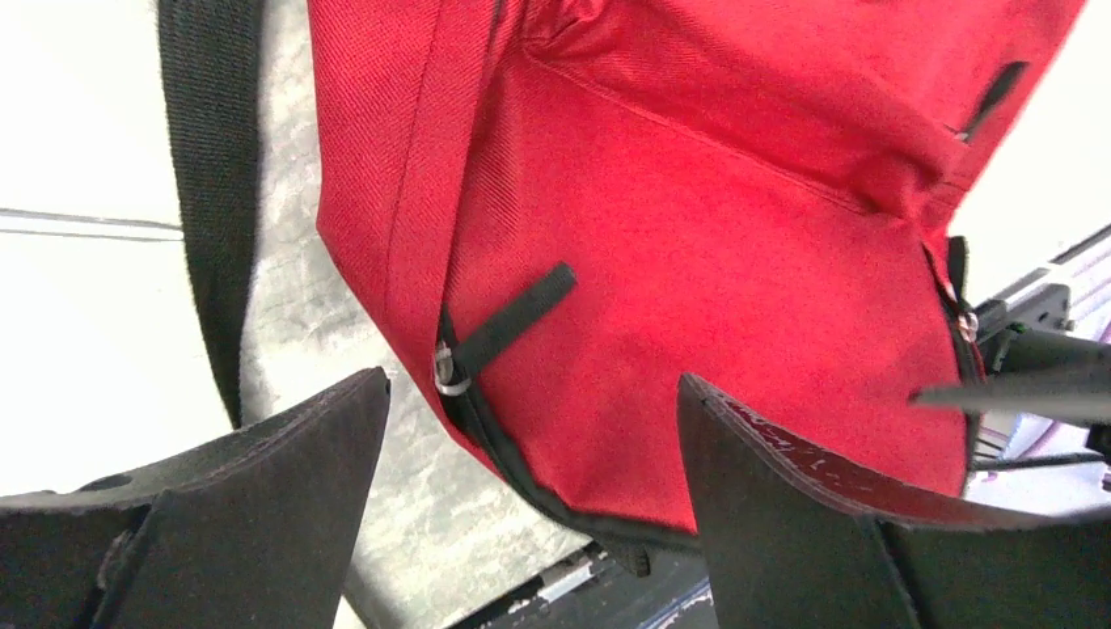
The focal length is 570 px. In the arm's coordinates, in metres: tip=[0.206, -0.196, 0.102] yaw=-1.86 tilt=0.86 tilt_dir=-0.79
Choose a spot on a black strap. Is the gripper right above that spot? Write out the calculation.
Black strap: at (210, 29)
Going straight down, the gripper lands at: (496, 365)
Gap right in the image ≈ -0.069 m
Gap up in the image ≈ 0.099 m
Image right, in the arm's axes = (cos(yaw), sin(yaw)) = (cos(-1.86), sin(-1.86)) = (-0.285, -0.958)
Image up, in the arm's axes = (-sin(yaw), cos(yaw)) = (0.958, -0.285)
Move = gap right · image right + gap up · image up = -0.069 · (-0.285, -0.958) + 0.099 · (0.958, -0.285) = (0.115, 0.038) m
Goal = tip + move = (0.206, -0.196) + (0.115, 0.038) = (0.321, -0.158) m
Length of the move = √(0.115² + 0.038²) = 0.121 m
Lined up (within 0.02 m)? 0.121 ≥ 0.02, so no
